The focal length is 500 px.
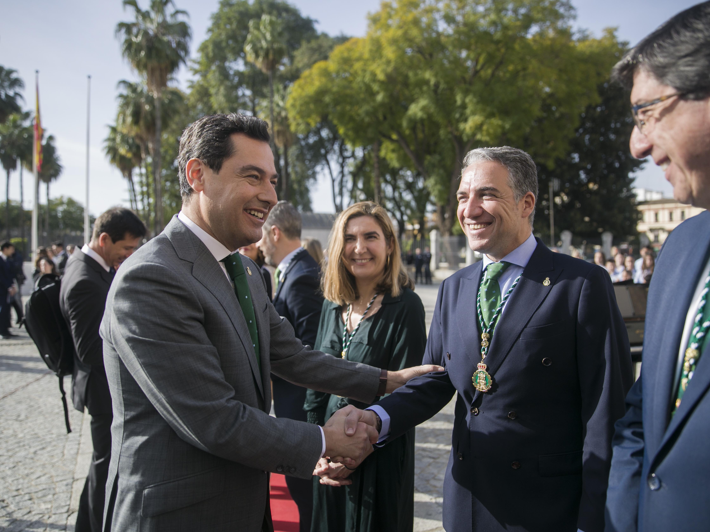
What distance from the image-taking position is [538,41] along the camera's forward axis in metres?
23.0

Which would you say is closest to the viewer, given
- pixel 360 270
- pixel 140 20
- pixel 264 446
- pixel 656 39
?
pixel 656 39

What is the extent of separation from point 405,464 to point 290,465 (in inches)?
39.2

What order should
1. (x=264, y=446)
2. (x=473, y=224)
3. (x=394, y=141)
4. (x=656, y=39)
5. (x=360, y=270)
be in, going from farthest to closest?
(x=394, y=141), (x=360, y=270), (x=473, y=224), (x=264, y=446), (x=656, y=39)

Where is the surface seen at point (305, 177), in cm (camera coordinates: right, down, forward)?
(-362, -651, 3706)

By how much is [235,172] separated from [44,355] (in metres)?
2.74

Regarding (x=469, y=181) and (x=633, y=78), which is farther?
(x=469, y=181)

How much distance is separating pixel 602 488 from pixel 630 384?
1.54ft

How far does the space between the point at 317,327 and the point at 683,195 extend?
2839 millimetres

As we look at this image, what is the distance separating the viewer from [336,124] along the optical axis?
26.5 metres

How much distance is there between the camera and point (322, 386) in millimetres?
2509

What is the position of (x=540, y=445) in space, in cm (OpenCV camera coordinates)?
(72, 69, 191)

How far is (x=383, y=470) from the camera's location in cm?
250

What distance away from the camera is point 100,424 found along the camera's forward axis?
3450mm

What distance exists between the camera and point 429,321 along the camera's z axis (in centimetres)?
1323

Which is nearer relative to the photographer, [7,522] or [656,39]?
[656,39]

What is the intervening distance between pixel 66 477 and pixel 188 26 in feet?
75.3

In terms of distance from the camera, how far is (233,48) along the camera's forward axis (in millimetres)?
32988

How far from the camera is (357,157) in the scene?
36.9 m

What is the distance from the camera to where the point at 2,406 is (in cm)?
634

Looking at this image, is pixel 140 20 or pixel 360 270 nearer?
pixel 360 270

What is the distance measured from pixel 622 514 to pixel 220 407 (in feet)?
4.11

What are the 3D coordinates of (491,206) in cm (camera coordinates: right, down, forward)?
(60, -26, 217)
